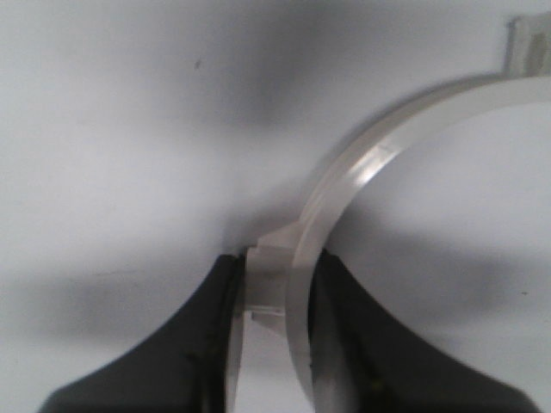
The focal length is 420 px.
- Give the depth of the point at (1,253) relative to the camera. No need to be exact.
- roughly 0.12 m
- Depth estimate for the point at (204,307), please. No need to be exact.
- roughly 0.09 m
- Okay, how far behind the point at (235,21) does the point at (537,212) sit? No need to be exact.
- roughly 0.02 m
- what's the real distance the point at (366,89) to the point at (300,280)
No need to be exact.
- roughly 0.06 m
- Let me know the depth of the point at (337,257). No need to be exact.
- roughly 0.12 m
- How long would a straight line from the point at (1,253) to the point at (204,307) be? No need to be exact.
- roughly 0.07 m
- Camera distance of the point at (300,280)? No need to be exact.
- roughly 0.11 m
